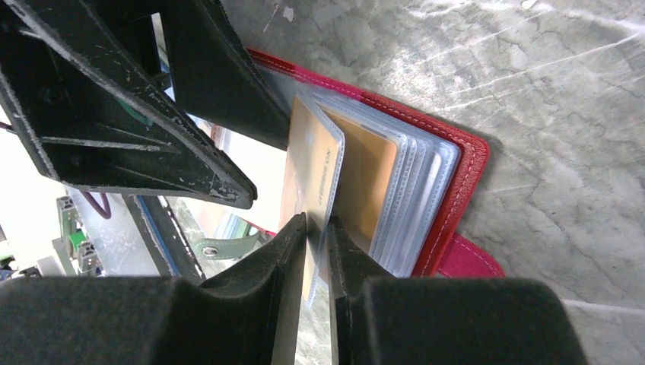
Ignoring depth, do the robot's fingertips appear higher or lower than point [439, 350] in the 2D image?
higher
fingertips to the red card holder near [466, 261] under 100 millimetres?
yes
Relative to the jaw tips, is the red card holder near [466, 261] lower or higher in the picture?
lower
